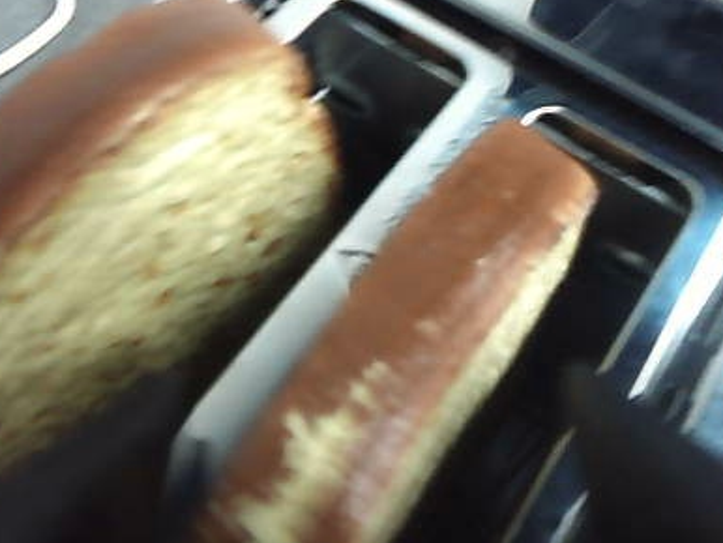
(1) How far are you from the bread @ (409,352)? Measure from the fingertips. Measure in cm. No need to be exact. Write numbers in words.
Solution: Two centimetres
